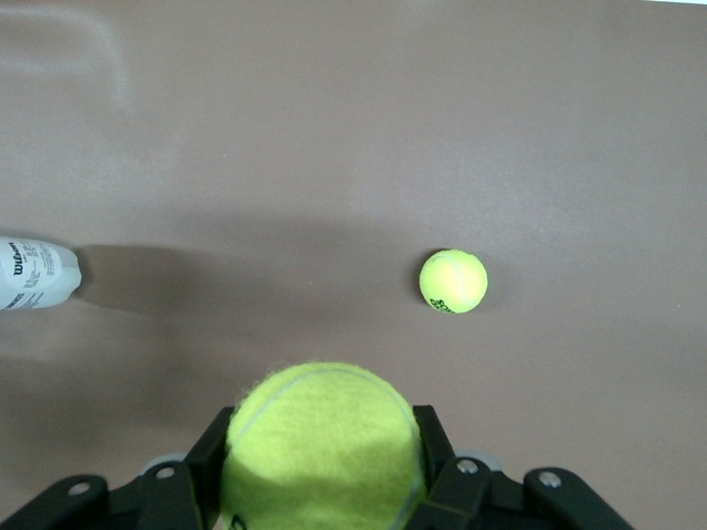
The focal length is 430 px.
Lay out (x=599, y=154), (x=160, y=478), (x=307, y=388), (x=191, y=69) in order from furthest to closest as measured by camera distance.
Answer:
(x=191, y=69)
(x=599, y=154)
(x=307, y=388)
(x=160, y=478)

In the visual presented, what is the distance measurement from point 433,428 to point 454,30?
17.26 inches

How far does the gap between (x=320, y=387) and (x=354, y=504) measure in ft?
0.109

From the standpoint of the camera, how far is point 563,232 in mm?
456

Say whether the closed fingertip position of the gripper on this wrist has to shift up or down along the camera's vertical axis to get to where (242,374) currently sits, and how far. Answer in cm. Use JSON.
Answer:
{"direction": "down", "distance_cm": 7.0}

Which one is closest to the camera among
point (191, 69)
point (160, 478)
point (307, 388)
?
point (160, 478)

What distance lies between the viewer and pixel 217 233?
498 millimetres

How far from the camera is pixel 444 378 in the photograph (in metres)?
0.487

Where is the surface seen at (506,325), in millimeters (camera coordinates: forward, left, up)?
(473, -166, -65)

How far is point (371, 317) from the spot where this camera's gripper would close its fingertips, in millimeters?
326

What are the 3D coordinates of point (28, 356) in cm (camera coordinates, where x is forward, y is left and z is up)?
(54.4, 42.2, -11.5)

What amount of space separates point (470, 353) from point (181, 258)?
0.353 metres

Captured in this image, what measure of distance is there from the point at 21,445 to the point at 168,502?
2.103 ft

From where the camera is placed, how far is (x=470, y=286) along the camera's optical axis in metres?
0.418

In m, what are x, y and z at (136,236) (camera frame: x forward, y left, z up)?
(0.509, 0.263, 0.036)

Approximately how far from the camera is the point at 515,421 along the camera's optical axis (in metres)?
0.483

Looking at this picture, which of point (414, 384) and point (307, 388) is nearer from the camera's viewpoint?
point (307, 388)

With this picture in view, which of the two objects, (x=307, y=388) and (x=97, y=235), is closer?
(x=307, y=388)

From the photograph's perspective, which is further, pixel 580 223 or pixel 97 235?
pixel 97 235

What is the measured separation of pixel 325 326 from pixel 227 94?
0.286m

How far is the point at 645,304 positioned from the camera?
1.489ft

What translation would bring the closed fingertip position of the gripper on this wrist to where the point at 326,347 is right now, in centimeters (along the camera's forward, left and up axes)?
(33.5, 2.4, -3.4)

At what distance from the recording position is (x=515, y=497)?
10.5cm

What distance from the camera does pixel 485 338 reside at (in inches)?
18.78

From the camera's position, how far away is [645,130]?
436mm

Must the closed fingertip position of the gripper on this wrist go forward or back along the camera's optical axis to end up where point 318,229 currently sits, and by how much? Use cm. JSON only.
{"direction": "forward", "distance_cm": 32.1}

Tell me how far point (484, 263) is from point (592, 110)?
0.192 metres
